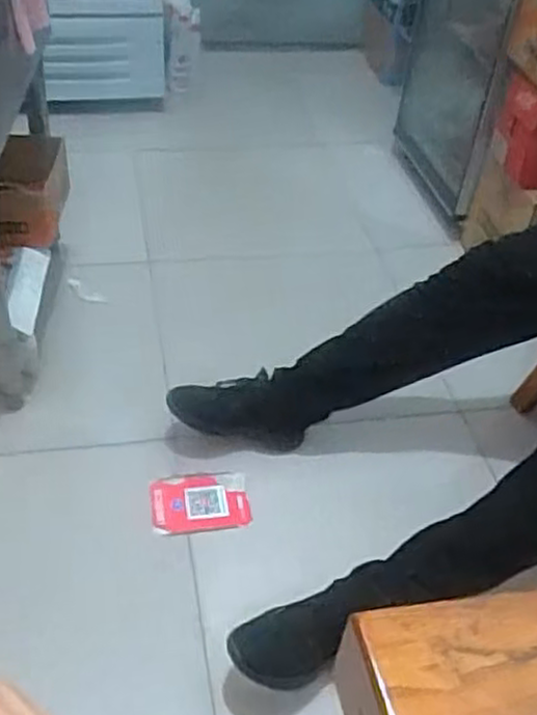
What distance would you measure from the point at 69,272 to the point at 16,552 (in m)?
0.855

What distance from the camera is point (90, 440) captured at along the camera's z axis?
153.7 cm

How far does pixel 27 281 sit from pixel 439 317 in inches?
35.22

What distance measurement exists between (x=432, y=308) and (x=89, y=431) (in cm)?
72.7

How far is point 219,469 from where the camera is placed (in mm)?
1519

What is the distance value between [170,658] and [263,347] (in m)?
0.950

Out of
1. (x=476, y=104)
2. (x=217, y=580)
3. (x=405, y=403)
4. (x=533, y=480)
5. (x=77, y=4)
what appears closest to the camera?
(x=533, y=480)

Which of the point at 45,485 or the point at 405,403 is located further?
the point at 405,403

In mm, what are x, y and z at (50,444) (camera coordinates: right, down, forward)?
(-435, 173, 1512)

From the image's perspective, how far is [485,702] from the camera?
0.402 meters

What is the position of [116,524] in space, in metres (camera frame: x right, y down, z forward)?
(-0.279, 0.305, 1.396)

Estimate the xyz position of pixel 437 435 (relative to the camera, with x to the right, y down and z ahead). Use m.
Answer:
(0.376, 0.173, 1.724)

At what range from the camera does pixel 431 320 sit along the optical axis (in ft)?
4.532

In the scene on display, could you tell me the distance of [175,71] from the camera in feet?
9.110

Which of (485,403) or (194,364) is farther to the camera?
(194,364)

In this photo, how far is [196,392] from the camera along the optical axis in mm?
1522

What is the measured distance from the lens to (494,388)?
5.586 feet

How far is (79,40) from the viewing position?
247.5 cm

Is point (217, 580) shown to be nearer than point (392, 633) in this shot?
No

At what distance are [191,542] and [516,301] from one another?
0.708 metres

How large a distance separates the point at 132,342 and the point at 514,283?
0.900 metres

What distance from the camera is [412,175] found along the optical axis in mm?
2464

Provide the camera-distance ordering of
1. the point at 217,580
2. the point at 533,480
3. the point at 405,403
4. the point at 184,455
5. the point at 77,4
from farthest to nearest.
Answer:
1. the point at 77,4
2. the point at 405,403
3. the point at 184,455
4. the point at 217,580
5. the point at 533,480
